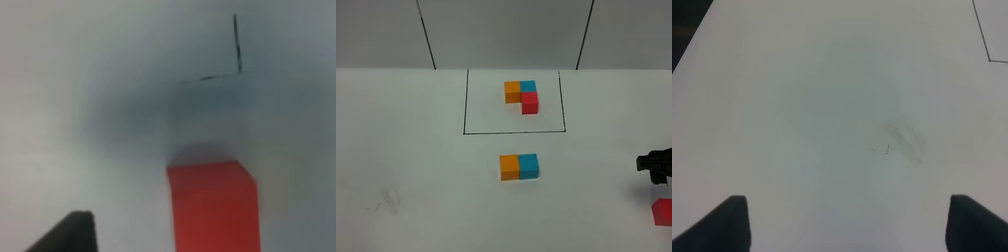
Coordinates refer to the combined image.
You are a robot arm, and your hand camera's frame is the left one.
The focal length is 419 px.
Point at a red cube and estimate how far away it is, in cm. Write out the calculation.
Location: (215, 213)
Opposite edges: (174, 219), (258, 210)
Span in the image = sqrt((258 - 174)^2 + (219 - 210)^2) = 84 px
Actual span: about 4.0 cm
Depth = focal length * actual span / span in the image = 419 * 4.0 / 84 = 20.0 cm
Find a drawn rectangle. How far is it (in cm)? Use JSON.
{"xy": [237, 68], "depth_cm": 22.6}
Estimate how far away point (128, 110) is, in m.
0.221
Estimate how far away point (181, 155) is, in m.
0.229
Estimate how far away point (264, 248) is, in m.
0.241
